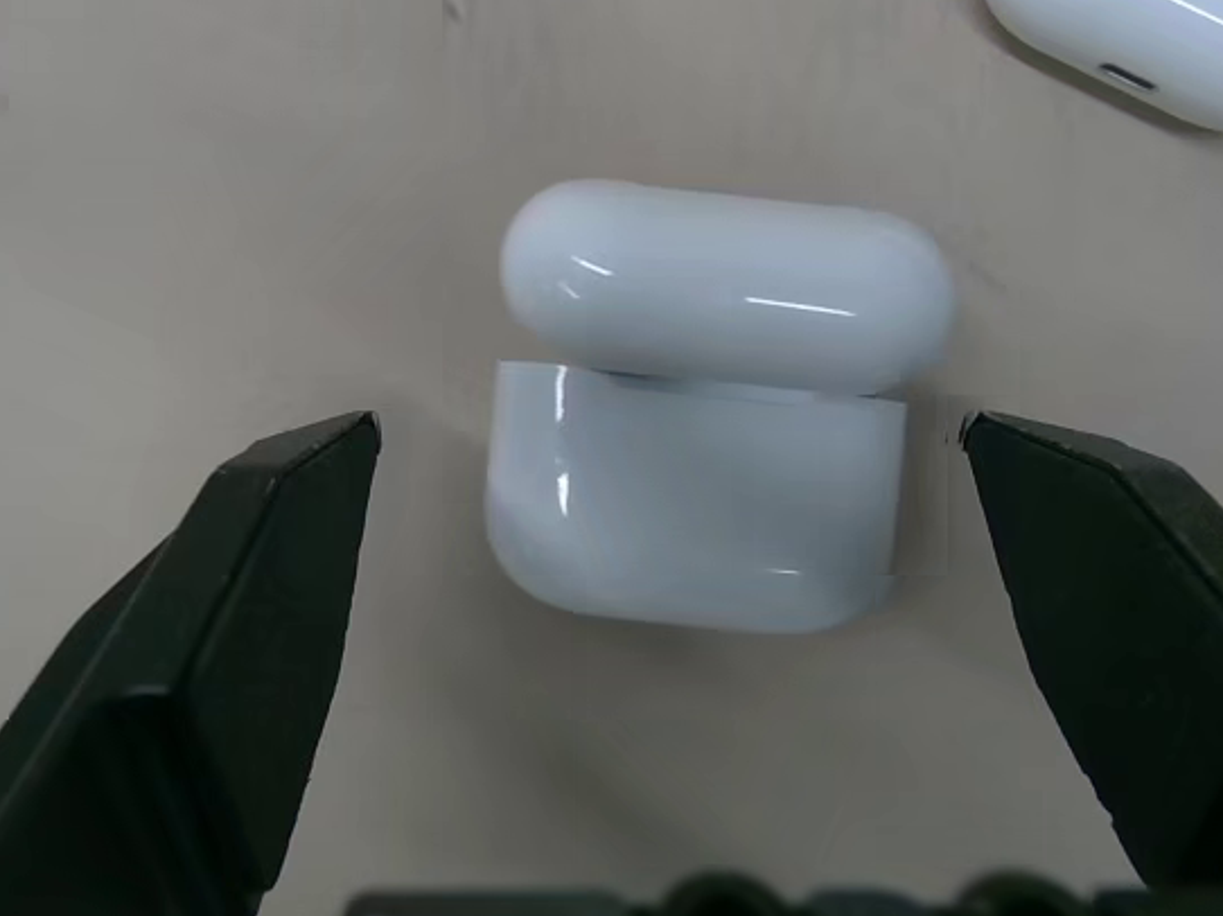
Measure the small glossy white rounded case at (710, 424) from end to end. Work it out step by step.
True span ≈ 4.6 cm
Endpoints: (688, 623), (737, 197)
Apparent span = sqrt((737 - 688)^2 + (623 - 197)^2) = 429 px
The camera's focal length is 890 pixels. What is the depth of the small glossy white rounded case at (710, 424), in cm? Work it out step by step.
Distance from the camera = focal length * true span / apparent span = 890 * 4.6 / 429 = 9.5 cm
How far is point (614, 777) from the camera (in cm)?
10.1
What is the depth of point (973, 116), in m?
0.12
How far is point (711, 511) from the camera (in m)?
0.10
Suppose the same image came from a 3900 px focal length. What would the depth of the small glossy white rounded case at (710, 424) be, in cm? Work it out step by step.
Distance from the camera = focal length * true span / apparent span = 3900 * 4.6 / 429 = 41.8 cm
